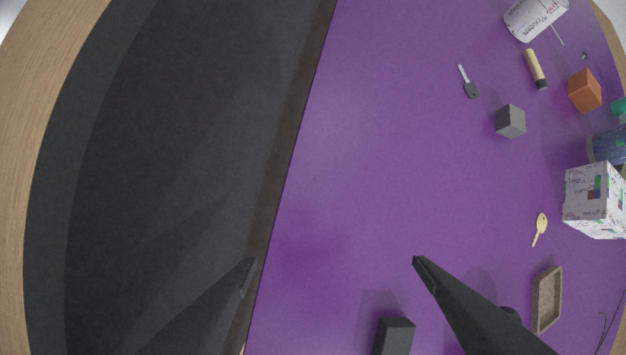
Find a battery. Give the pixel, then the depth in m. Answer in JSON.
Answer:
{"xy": [535, 69], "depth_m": 0.281}

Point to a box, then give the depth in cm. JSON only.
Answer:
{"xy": [391, 344], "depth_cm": 20.4}

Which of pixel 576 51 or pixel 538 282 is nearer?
pixel 538 282

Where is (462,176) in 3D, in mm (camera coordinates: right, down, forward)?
(170, -1, 261)

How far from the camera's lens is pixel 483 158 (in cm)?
26.7

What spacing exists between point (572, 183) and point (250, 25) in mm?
460

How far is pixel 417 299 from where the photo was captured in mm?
239

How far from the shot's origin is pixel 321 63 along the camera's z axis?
0.271 m

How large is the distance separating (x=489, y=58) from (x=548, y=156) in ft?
0.566

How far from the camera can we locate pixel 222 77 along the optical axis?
101mm

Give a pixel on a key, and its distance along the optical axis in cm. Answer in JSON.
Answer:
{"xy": [468, 85], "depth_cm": 27.6}

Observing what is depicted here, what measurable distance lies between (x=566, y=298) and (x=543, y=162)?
23.7cm

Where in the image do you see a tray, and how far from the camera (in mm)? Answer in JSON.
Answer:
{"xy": [547, 299], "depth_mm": 242}

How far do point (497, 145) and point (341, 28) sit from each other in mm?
245

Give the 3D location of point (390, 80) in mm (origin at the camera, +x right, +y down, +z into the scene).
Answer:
(88, -111, 273)

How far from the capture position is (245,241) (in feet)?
0.834

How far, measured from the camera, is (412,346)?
231 mm

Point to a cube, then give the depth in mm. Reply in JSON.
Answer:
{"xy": [510, 121], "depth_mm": 244}

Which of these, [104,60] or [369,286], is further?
[369,286]

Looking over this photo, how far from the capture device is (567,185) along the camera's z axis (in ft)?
0.868

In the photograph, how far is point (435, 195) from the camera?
0.841 feet

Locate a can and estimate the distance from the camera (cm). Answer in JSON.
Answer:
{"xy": [535, 11], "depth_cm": 23.5}

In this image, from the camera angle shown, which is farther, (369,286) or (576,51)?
(576,51)
